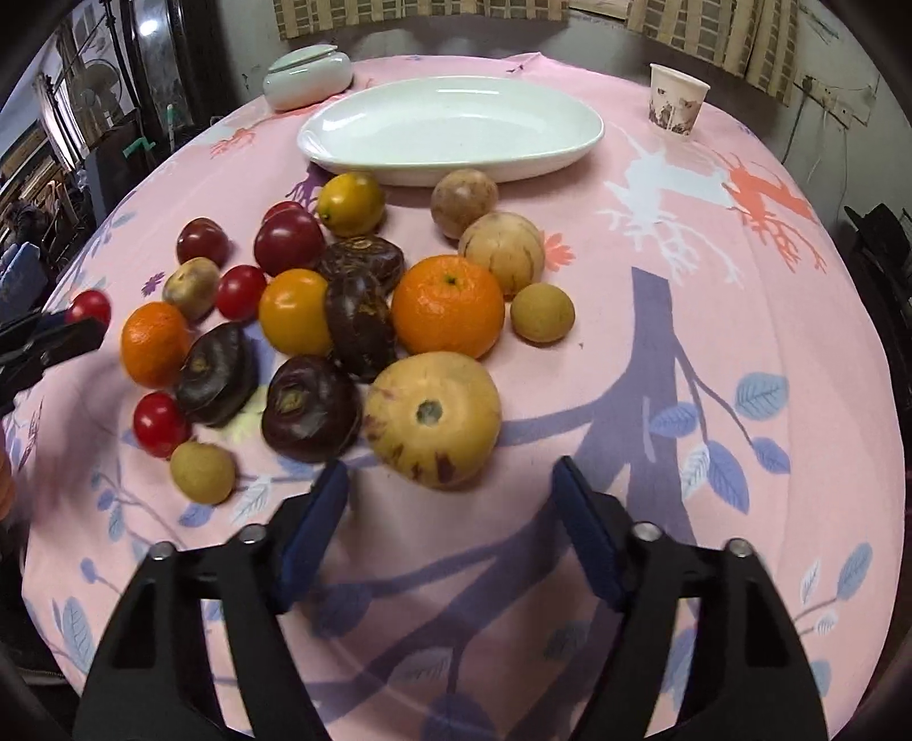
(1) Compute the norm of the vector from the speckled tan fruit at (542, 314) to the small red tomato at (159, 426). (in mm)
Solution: About 176 millimeters apart.
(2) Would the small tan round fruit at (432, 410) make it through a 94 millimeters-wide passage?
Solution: Yes.
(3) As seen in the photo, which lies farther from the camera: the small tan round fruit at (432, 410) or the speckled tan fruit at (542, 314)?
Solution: It's the speckled tan fruit.
